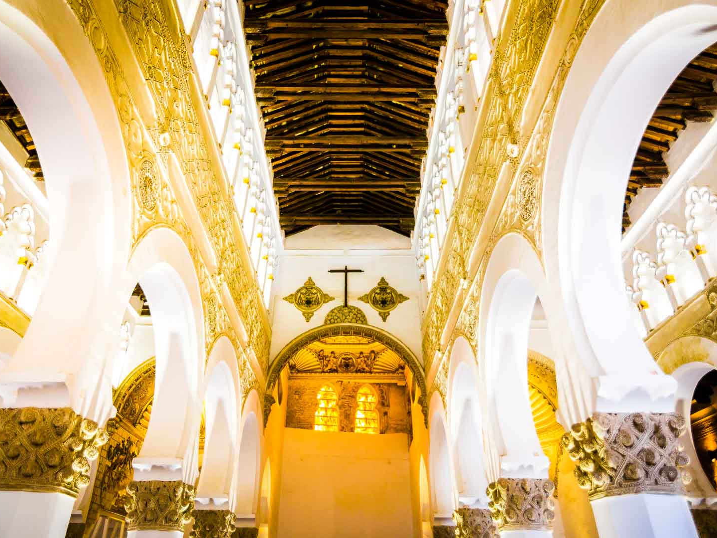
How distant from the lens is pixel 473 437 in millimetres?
7815

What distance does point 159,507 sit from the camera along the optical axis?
16.6ft

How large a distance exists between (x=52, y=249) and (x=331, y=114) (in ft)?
23.4

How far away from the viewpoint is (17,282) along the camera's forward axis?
6.21m

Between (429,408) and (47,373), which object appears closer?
(47,373)

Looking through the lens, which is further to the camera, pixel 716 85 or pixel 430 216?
pixel 430 216

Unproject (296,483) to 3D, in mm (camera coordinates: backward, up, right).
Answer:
(-14559, -5599, -1634)

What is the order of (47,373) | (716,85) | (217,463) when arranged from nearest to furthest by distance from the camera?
1. (47,373)
2. (716,85)
3. (217,463)

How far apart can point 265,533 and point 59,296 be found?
9456 mm

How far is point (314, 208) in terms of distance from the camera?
12.5m

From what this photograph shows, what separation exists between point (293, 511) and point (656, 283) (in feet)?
35.6

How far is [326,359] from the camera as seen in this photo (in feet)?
51.9

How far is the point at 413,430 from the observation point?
14778 millimetres

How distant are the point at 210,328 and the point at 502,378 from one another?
3.13 metres

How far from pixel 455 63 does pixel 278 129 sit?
3.83m

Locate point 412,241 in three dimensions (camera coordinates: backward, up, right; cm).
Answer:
(-1200, 58, 116)

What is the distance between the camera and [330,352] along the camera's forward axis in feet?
51.8

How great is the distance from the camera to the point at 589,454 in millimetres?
3283

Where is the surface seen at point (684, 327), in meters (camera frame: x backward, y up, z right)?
(-6.20, -0.64, 3.58)

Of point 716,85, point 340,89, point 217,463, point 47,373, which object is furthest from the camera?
point 340,89

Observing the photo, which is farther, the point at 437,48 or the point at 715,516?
the point at 437,48

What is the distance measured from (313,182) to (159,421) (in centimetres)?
632

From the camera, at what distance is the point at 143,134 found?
4.21 metres
